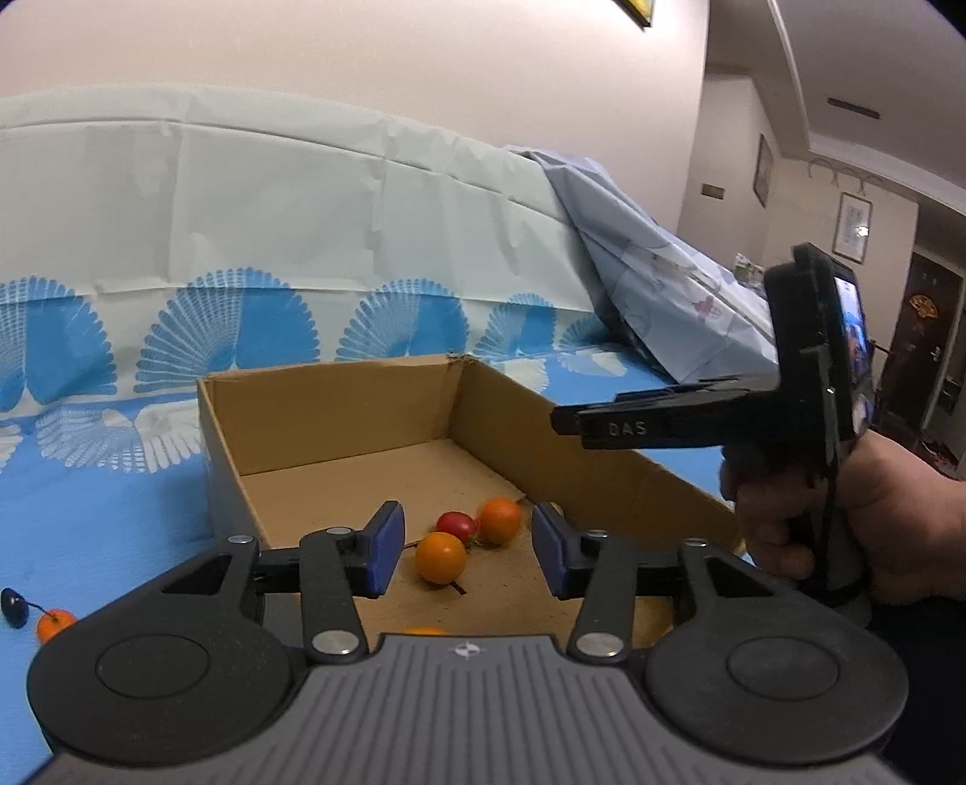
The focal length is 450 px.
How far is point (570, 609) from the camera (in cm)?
30.9
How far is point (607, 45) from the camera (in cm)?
105.5
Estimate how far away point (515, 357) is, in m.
0.93
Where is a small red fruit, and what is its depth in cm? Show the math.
Pixel: (456, 524)
Edges: (438, 517), (474, 534)
Span in pixels = sqrt((474 - 438)^2 + (534 - 517)^2) = 40 px
Actual span ≈ 3.2 cm
Depth = focal length * actual span / span in pixels = 450 * 3.2 / 40 = 36.0 cm
